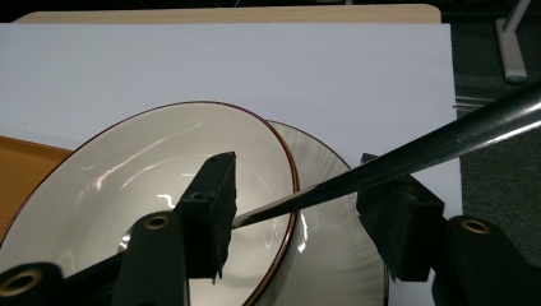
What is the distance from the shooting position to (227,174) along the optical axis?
85 mm

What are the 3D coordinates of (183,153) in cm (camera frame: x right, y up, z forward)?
(-4.7, 0.0, 15.0)

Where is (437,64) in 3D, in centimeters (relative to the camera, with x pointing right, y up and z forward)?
(14.7, 7.8, 24.2)

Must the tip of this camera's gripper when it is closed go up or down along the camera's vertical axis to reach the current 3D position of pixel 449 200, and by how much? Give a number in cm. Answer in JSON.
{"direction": "down", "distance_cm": 2.1}

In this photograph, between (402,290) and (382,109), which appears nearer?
(402,290)

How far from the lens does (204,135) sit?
14.4 cm

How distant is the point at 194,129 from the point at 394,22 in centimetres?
31.4

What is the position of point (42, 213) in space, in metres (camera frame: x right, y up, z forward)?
(-0.098, -0.026, 0.118)

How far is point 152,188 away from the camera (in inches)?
5.95

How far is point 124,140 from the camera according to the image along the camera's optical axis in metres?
0.14

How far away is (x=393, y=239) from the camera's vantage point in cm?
7.4

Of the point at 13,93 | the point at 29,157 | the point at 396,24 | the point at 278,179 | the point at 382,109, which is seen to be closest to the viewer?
the point at 278,179

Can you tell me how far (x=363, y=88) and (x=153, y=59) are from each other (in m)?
0.25

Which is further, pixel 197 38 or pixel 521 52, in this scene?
pixel 521 52

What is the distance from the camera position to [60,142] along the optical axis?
262mm

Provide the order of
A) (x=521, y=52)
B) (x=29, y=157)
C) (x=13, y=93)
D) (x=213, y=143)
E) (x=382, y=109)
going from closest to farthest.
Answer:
1. (x=213, y=143)
2. (x=382, y=109)
3. (x=29, y=157)
4. (x=13, y=93)
5. (x=521, y=52)

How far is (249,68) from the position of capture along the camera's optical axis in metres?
0.29

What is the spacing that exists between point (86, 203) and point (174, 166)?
44 millimetres

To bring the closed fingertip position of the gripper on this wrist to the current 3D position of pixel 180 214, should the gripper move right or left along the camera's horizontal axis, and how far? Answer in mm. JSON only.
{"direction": "left", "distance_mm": 31}

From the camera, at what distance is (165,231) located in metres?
0.06

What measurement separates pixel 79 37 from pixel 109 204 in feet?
1.33

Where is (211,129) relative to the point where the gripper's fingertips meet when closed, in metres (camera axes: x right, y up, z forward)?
(-0.039, 0.019, 0.030)

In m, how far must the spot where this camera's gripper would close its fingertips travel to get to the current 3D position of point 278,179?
0.009

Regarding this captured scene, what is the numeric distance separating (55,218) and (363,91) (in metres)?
0.22

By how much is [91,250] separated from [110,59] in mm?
306

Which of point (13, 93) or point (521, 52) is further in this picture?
point (521, 52)

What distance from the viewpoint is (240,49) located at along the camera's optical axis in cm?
31.6
